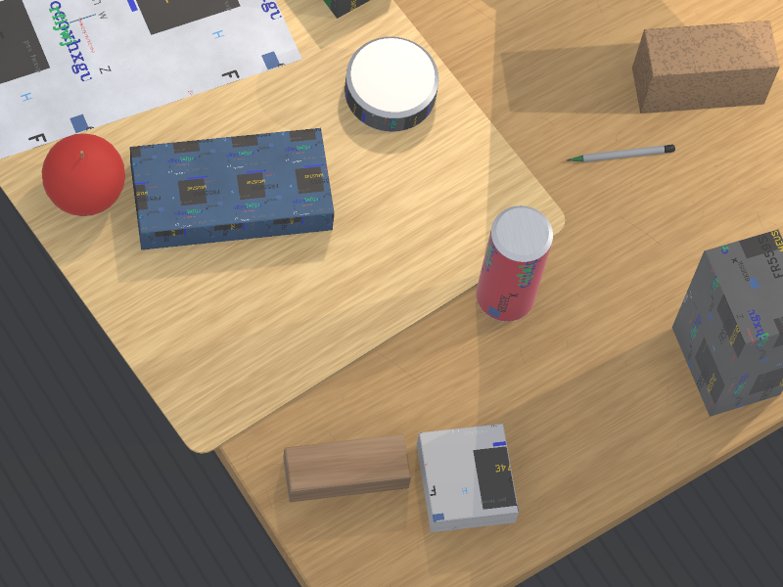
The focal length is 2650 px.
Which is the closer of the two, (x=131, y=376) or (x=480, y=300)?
(x=480, y=300)

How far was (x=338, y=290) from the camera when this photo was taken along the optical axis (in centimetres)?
236.1

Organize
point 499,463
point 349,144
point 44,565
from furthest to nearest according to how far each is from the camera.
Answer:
point 44,565, point 349,144, point 499,463

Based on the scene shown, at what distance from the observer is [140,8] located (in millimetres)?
2465

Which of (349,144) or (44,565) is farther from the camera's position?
(44,565)

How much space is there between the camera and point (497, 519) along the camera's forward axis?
7.447 feet

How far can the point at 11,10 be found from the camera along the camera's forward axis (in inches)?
96.63

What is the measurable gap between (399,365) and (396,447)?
0.094 m

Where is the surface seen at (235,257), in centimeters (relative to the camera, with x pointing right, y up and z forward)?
(-14.0, 3.2, 236.6)

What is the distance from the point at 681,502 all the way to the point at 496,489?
93.1 centimetres

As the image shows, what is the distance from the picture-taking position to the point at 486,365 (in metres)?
2.344

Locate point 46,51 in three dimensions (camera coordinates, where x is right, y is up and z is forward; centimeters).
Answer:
(-31.8, 22.3, 243.9)

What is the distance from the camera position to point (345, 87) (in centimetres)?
242.3

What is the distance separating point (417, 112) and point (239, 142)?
0.166m

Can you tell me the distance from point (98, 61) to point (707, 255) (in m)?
0.605

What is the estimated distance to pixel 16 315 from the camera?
3194mm

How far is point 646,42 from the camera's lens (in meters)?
2.410
